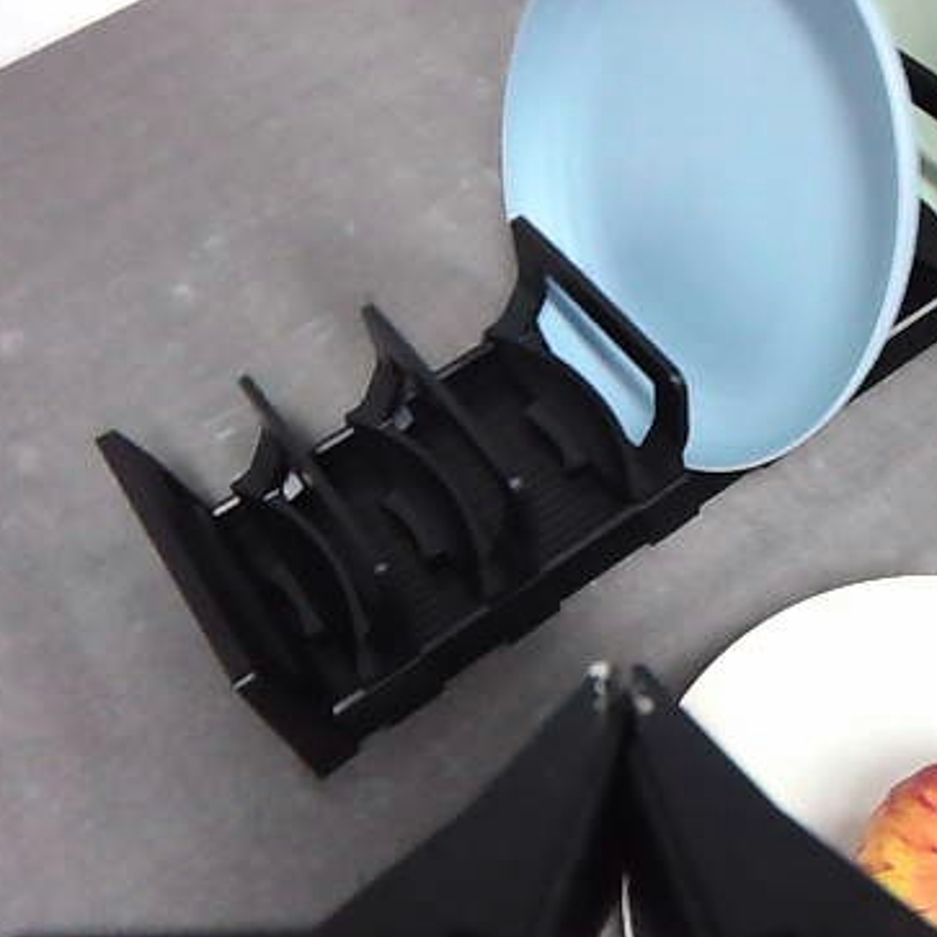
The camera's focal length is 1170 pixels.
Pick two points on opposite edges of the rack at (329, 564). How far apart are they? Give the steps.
True size ≈ 17.2 cm
Opposite edges: (193, 615), (657, 350)
Apparent size = √((657 − 193)² + (615 − 350)²) = 534 px
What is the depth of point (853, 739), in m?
0.39
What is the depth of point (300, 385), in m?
0.51
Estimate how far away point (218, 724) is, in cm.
42.7
